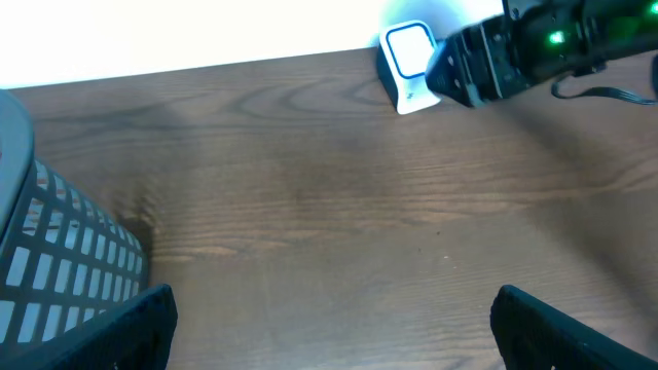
(1) How much do the fingers need to go left or right to get in line with the basket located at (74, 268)? A rough figure will do.
Solution: My estimate is 22 centimeters to the left.
(2) Compute the depth of the basket in camera coordinates. A rough figure will do.
Solution: The camera is 29 centimeters from the basket.
